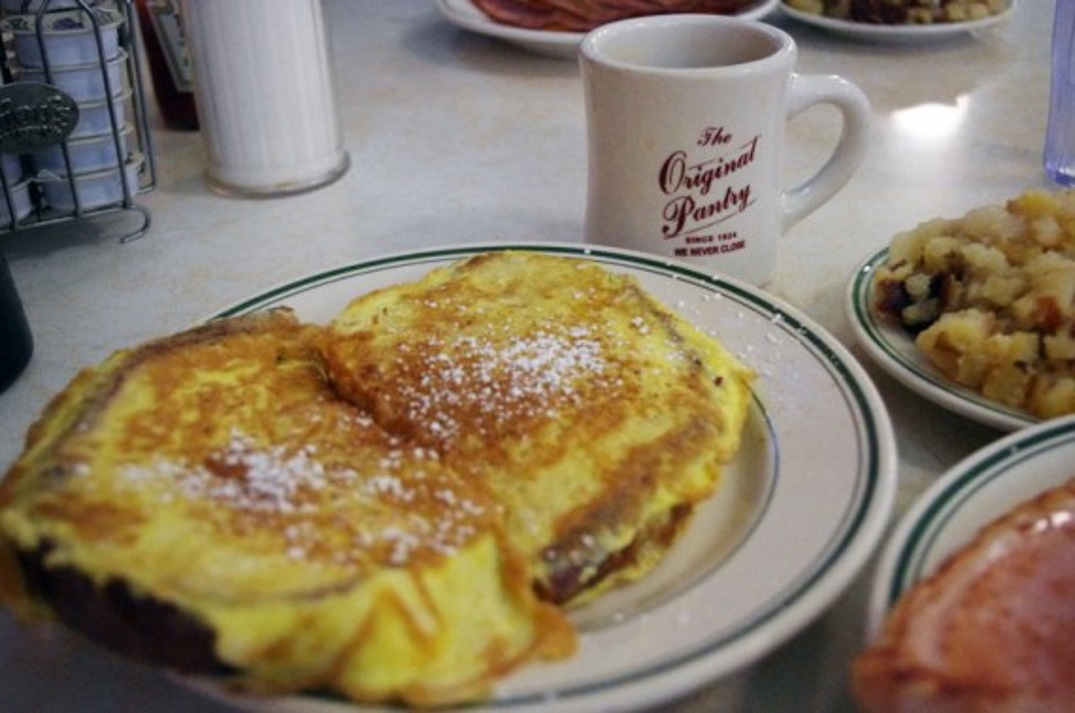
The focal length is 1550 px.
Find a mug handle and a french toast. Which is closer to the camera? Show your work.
Mug handle: at (843, 148), depth ~ 58.9 cm
French toast: at (551, 402), depth ~ 46.0 cm
Depths: 46.0 < 58.9
Closer to the camera: french toast
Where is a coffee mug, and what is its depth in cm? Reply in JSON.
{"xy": [704, 140], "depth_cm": 54.4}
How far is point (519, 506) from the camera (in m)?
0.428
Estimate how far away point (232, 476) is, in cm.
42.2
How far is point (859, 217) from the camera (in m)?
0.652
